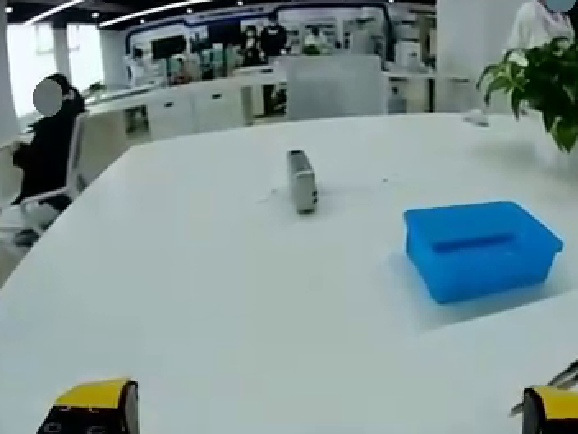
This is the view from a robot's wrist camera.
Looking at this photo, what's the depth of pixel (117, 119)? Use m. approx. 3.172 m
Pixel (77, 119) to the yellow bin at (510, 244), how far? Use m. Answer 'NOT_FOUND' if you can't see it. NOT_FOUND
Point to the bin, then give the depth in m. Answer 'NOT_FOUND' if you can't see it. (480, 249), 0.398 m
